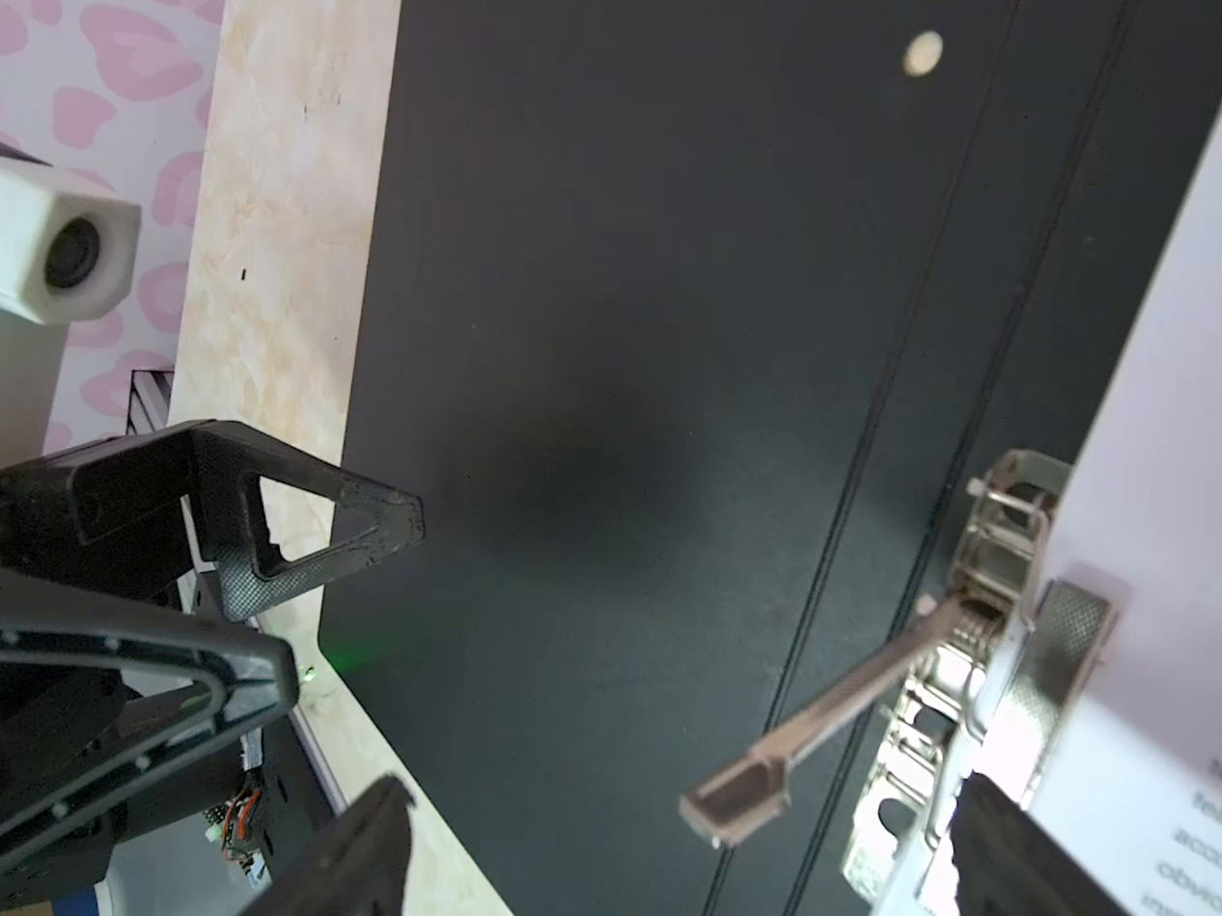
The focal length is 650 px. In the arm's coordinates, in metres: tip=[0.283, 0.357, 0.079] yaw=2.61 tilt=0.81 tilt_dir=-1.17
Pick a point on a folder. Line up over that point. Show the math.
Folder: at (657, 363)
Spot straight below the gripper: (852, 680)
Offset right in the image ≈ -0.056 m
Offset up in the image ≈ 0.068 m
Image right, in the arm's axes = (cos(yaw), sin(yaw)) = (cos(2.61), sin(2.61)) = (-0.862, 0.507)
Image up, in the arm's axes = (-sin(yaw), cos(yaw)) = (-0.507, -0.862)
Move = offset right * image right + offset up * image up = -0.056 * (-0.862, 0.507) + 0.068 * (-0.507, -0.862) = (0.014, -0.087) m
New position = tip + move = (0.283, 0.357) + (0.014, -0.087) = (0.297, 0.270) m
Distance to move = sqrt(0.014^2 + (-0.087)^2) = 0.088 m
Lined up before the move (within 0.02 m)? 0.088 >= 0.02, so no
